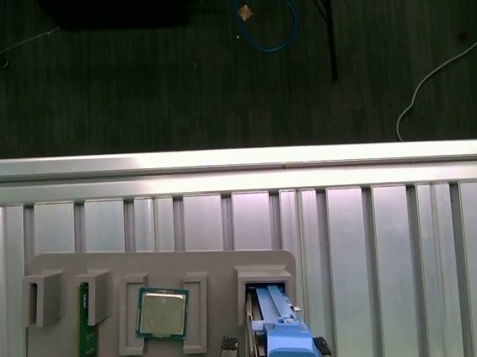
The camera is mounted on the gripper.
<question>Before I do anything, I need to know how wide the square CPU chip seen at (162, 306) is. Tell me briefly.</question>
<answer>About 3.6cm, judging by the image.</answer>
<question>Estimate how far from the lens the square CPU chip seen at (162, 306) is. Tell me briefly.</question>
<answer>Its depth is about 24.7cm.</answer>
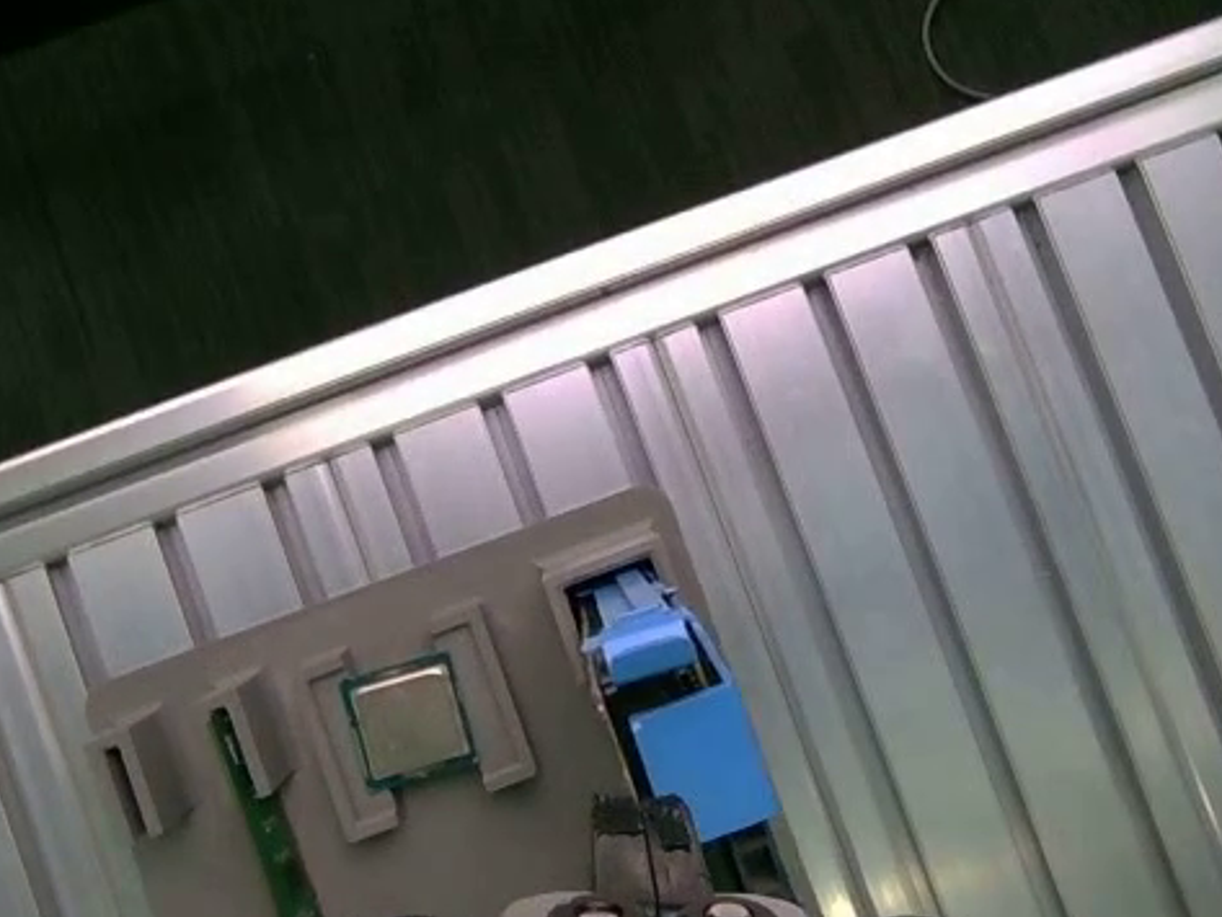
<question>Before I do anything, I need to know how wide the square chip seen at (406, 714) is. Tell me briefly.</question>
<answer>About 3.5cm, judging by the image.</answer>
<question>Estimate how far from the lens the square chip seen at (406, 714) is. Tell me briefly.</question>
<answer>Its depth is about 32.6cm.</answer>
